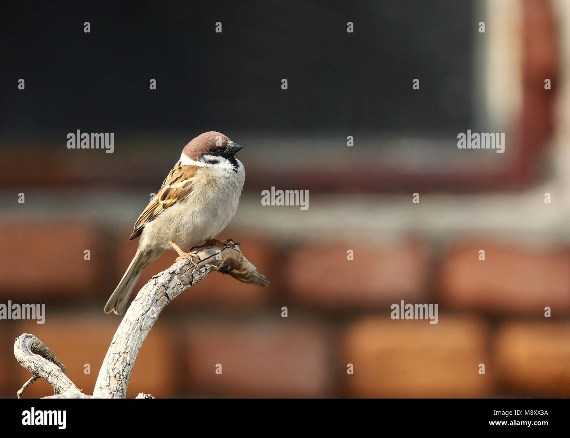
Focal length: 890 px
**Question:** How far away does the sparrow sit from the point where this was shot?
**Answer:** about 594 mm

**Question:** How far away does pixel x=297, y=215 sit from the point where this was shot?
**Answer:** about 711 mm

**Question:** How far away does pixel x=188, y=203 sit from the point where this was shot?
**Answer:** about 594 mm

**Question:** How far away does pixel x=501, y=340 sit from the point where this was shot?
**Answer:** about 696 mm

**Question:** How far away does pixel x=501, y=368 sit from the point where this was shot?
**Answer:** about 690 mm

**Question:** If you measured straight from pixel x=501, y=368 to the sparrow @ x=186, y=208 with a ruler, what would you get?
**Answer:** about 281 mm

